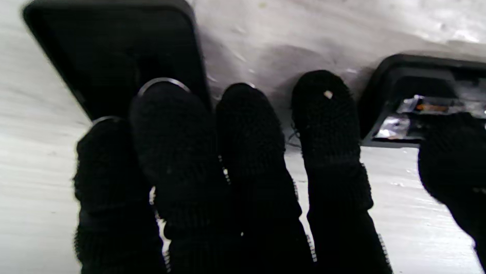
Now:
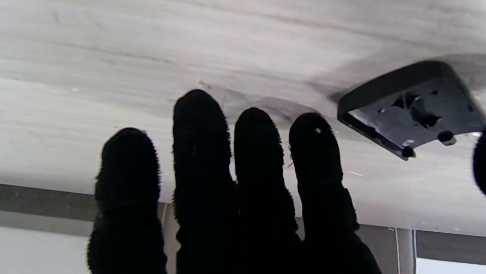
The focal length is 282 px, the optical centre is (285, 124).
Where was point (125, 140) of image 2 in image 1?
on the gripper
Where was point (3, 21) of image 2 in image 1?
out of view
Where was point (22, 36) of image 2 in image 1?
out of view
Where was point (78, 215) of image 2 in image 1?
out of view
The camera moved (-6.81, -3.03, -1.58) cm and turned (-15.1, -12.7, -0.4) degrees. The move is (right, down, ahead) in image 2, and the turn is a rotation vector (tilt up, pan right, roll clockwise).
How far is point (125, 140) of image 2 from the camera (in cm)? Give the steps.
In image 1: it moves with the camera, so can't triangulate
Depth by eye ≈ 8.7 cm
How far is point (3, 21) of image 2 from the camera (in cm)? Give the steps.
In image 1: out of view, so can't triangulate
Depth by eye ≈ 7.8 cm
